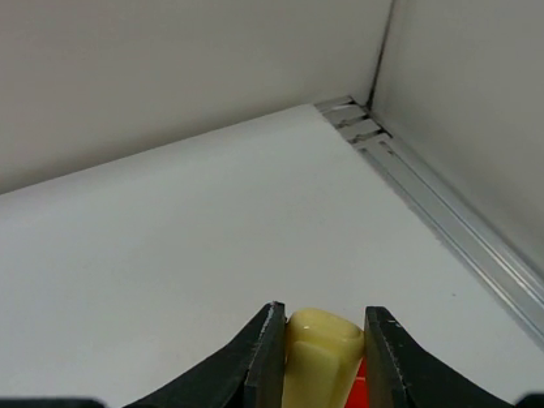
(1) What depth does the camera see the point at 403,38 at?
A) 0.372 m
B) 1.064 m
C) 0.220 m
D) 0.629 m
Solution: D
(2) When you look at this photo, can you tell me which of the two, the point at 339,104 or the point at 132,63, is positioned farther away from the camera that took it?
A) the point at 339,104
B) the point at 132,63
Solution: A
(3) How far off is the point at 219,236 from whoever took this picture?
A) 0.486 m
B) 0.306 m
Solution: A
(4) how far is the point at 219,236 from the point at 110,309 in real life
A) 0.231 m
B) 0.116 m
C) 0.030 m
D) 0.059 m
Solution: B
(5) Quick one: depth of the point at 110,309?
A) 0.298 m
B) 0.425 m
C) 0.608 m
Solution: B
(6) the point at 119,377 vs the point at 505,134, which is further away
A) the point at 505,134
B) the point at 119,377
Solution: A
